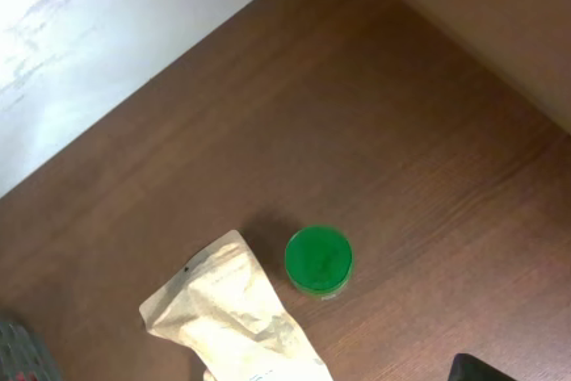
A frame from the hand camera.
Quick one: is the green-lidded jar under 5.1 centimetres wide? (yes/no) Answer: no
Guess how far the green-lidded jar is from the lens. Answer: 41.6 centimetres
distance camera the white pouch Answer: 47.1 centimetres
